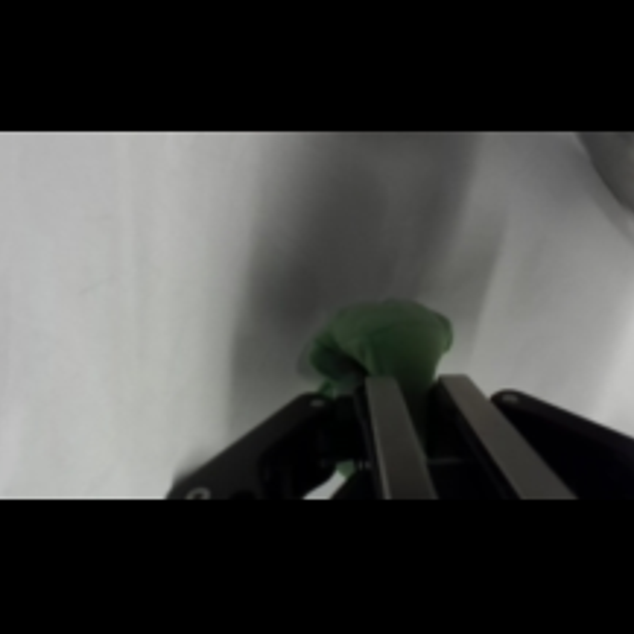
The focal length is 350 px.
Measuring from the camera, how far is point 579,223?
19.2 cm

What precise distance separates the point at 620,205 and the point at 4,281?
337 millimetres

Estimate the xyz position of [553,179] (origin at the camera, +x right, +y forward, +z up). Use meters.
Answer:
(0.124, 0.185, 0.072)

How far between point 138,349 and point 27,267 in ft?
0.23

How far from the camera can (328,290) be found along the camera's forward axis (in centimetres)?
20.0

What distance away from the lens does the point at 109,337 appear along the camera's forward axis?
0.20m

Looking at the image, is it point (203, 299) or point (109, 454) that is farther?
point (109, 454)

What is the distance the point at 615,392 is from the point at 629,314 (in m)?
0.05

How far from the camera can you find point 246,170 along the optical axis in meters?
0.18

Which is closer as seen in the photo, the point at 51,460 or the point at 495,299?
the point at 495,299

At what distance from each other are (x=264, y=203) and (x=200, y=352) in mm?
93

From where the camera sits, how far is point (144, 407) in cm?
21.7

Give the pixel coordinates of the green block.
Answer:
(381, 346)

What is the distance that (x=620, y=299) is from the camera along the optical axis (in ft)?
0.67

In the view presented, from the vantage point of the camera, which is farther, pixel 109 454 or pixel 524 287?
pixel 109 454

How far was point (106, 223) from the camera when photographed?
18.8 cm

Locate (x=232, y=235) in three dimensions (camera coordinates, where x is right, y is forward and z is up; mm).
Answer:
(-46, 191, 44)

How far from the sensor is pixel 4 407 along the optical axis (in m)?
0.21
